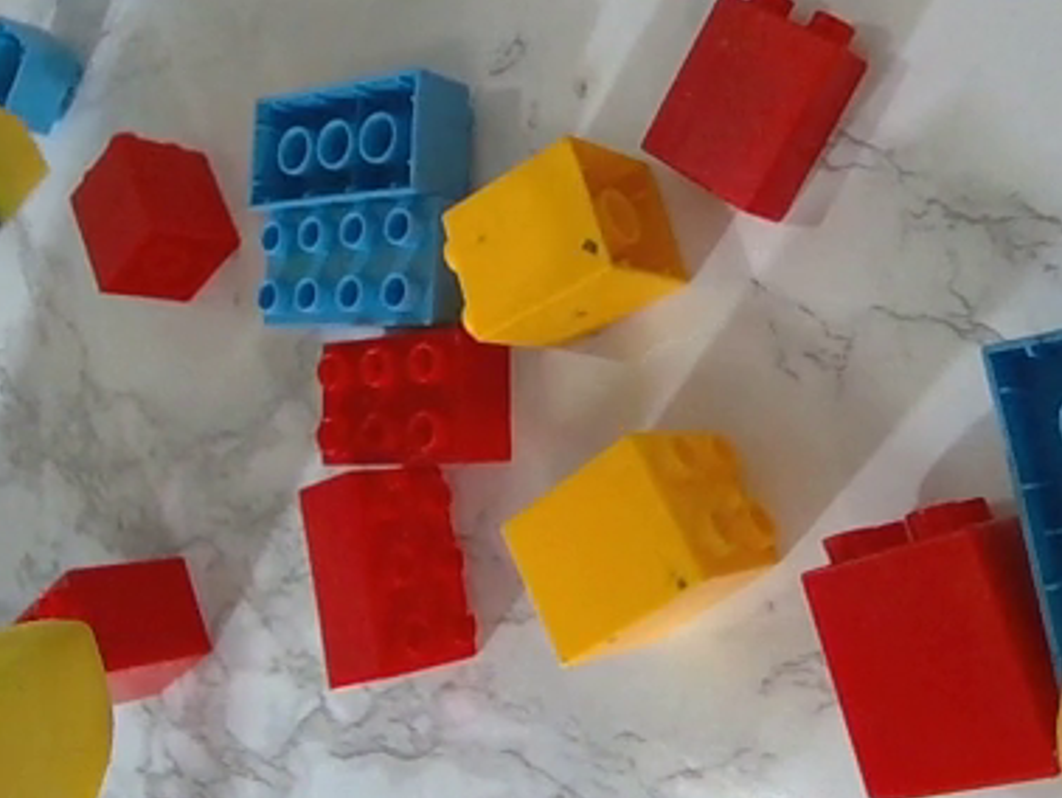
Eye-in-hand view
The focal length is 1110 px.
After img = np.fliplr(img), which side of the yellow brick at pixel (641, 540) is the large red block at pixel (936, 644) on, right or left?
left
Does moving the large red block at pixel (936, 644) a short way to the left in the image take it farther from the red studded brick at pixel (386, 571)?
no
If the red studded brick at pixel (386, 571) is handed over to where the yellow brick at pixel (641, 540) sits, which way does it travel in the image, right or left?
right
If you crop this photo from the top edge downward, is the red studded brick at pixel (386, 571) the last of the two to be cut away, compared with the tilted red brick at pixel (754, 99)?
yes
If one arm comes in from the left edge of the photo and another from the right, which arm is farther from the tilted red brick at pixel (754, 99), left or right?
left
